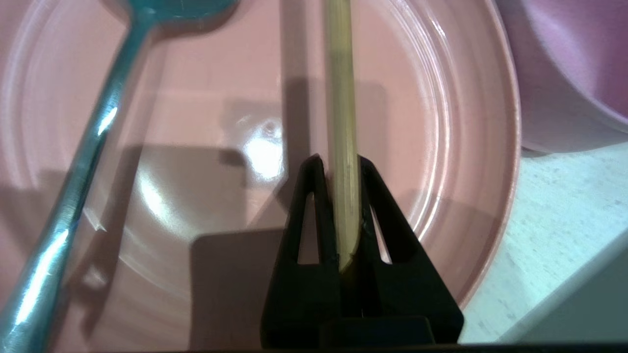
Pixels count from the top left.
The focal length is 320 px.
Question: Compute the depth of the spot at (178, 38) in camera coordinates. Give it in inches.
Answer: 5.2 inches from the camera.

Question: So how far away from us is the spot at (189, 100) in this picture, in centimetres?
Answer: Roughly 13.4 centimetres.

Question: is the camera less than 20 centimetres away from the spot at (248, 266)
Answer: yes

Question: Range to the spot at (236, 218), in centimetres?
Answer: 13.4 centimetres.

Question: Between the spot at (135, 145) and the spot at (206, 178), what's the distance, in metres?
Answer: About 0.030 metres apart.

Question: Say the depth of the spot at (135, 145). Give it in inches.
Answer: I'd estimate 5.1 inches.

